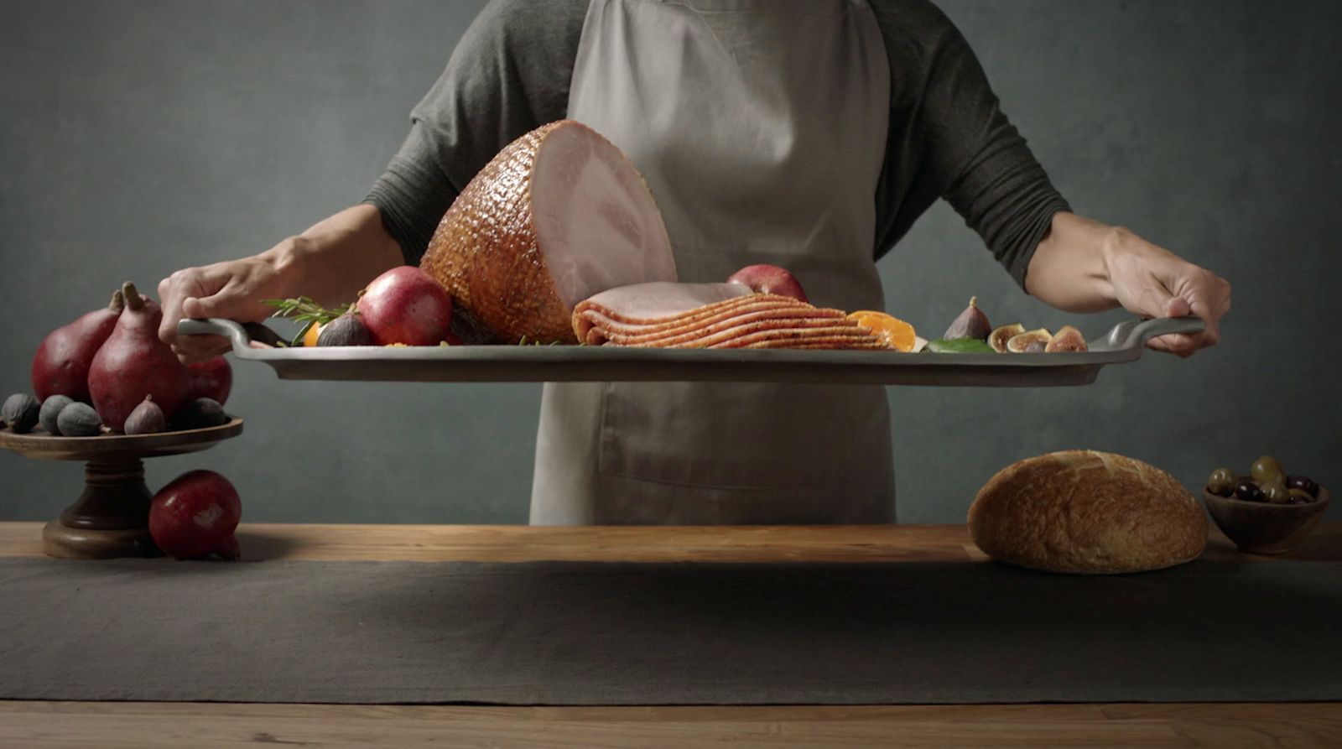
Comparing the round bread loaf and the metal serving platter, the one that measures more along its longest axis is the metal serving platter.
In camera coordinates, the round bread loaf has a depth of 1.48 metres.
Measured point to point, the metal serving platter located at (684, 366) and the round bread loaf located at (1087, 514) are 0.44 metres apart.
